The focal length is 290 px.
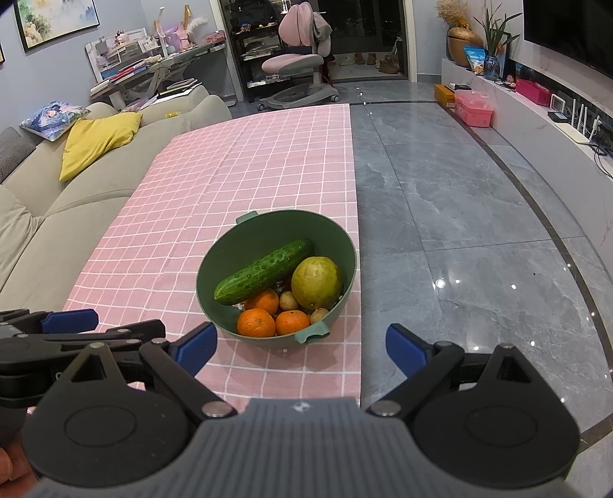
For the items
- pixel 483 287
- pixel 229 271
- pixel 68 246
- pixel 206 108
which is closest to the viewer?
pixel 229 271

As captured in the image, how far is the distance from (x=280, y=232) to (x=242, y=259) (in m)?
0.067

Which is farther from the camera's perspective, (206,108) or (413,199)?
(206,108)

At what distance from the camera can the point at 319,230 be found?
389 mm

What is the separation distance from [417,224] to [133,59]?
2.287m

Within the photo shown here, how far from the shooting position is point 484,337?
0.683 meters

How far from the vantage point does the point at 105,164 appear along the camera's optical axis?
0.971m

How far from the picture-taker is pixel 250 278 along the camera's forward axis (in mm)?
335

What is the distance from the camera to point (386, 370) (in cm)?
69.3

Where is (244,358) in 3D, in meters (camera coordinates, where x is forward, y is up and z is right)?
(0.349, -0.127, -0.074)

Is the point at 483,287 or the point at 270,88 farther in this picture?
the point at 270,88

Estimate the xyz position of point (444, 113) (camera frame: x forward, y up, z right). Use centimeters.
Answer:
(169.2, 104.2, 101.8)

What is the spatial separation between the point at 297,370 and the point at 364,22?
4.068 m

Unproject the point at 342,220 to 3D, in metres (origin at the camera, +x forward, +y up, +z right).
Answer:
(0.488, 0.067, 0.068)

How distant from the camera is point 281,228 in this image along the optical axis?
16.19 inches

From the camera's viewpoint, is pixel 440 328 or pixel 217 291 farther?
pixel 440 328

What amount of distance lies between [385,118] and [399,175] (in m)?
0.738

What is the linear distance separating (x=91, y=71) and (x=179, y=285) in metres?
2.120

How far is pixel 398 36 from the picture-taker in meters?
2.672

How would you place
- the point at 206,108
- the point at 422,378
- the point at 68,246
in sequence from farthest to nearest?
the point at 206,108
the point at 68,246
the point at 422,378

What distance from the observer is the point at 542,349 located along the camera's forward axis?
0.599 m

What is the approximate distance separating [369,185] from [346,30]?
308.2cm

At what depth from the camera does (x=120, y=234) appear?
603mm
